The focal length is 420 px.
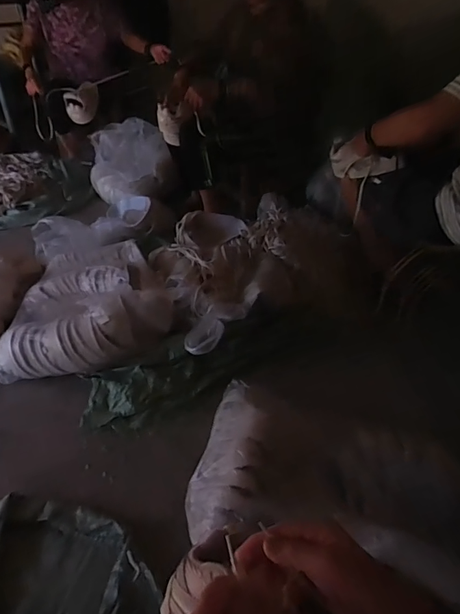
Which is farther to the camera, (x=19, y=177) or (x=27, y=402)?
(x=19, y=177)

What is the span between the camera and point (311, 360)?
1.23m

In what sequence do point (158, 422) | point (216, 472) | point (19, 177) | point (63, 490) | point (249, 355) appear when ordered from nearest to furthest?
point (216, 472) → point (63, 490) → point (158, 422) → point (249, 355) → point (19, 177)

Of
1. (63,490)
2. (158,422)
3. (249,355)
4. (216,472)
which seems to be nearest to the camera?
(216,472)

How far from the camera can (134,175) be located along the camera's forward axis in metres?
1.96

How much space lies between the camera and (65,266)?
1.41 meters

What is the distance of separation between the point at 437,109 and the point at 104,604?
128.6 centimetres

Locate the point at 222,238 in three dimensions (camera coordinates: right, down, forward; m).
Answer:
(-0.026, -0.236, 1.464)

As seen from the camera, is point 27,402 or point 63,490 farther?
point 27,402

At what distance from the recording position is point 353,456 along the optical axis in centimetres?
86.4

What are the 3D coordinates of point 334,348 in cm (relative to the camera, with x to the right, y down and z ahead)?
(29.9, 11.8, 121.6)

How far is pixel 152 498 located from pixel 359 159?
3.698 feet

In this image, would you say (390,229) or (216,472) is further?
(390,229)

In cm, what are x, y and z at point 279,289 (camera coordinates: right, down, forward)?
(15.6, -5.7, 135.3)

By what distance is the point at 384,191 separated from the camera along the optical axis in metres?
1.29

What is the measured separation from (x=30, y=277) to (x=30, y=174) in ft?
3.70

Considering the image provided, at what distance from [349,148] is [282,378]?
28.91 inches

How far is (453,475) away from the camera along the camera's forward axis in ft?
3.06

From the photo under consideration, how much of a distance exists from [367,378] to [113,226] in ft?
4.04

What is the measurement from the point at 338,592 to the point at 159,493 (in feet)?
2.50

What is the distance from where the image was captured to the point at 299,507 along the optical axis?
755 millimetres

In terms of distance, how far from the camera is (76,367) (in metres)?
1.16

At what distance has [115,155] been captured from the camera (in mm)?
2135
